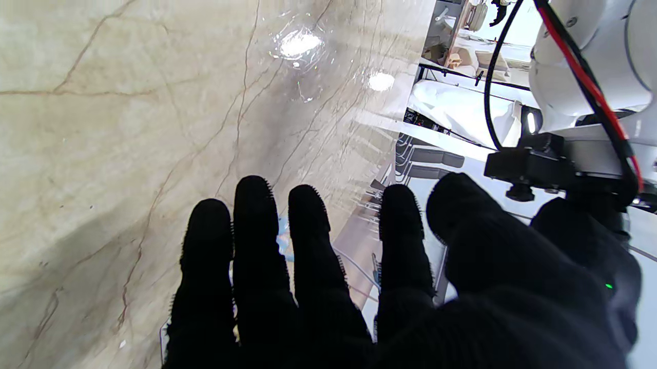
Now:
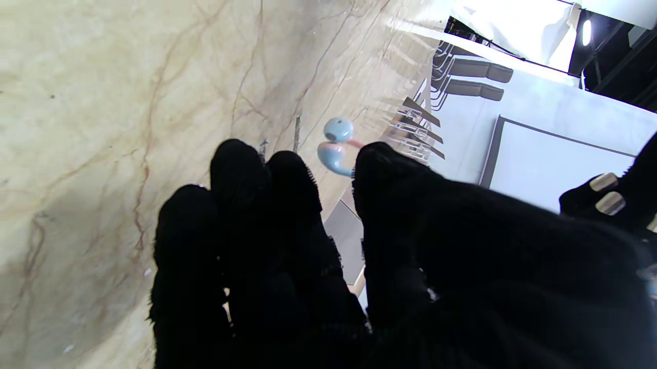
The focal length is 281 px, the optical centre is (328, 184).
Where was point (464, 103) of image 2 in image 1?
[426, 184]
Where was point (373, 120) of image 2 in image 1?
[343, 200]
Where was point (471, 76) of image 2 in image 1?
[430, 162]
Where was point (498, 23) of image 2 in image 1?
[455, 116]
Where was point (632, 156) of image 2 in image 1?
hidden
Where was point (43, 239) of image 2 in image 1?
[55, 308]
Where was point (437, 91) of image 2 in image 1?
[401, 175]
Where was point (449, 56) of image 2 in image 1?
[409, 146]
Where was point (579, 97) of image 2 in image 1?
hidden
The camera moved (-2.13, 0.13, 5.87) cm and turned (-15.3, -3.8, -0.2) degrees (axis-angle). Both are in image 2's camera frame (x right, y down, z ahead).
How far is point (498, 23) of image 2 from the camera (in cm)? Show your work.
Match in image 1: (455, 116)
Lens distortion: small
Corrected for the turn = (455, 116) rotated by (15.3, 3.8, 0.2) degrees = (495, 25)
Disparity in x = 495 - 498 = -3 px, too small to triangulate
Depth by eye: about 327.3 cm
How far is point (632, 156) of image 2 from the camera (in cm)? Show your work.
Match in image 1: hidden, so can't triangulate
Depth by eye: about 86.9 cm
